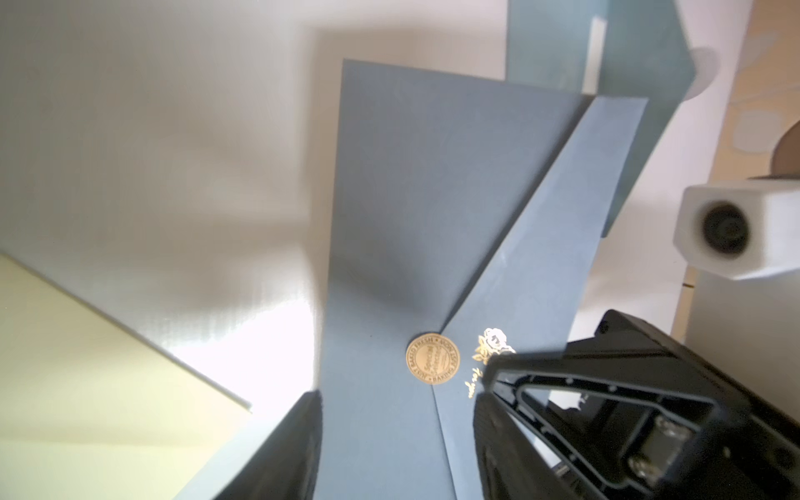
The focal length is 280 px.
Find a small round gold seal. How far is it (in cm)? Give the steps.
Pixel: (433, 359)
Opposite edges: (414, 376), (451, 340)
Apparent span = sqrt((451 - 414)^2 + (376 - 340)^2) = 52 px
Physical span: about 2.5 cm
Distance = focal length * physical span / apparent span = 280 * 2.5 / 52 = 13.5 cm
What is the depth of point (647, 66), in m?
0.198
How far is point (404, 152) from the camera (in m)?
0.110
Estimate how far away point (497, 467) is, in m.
0.076
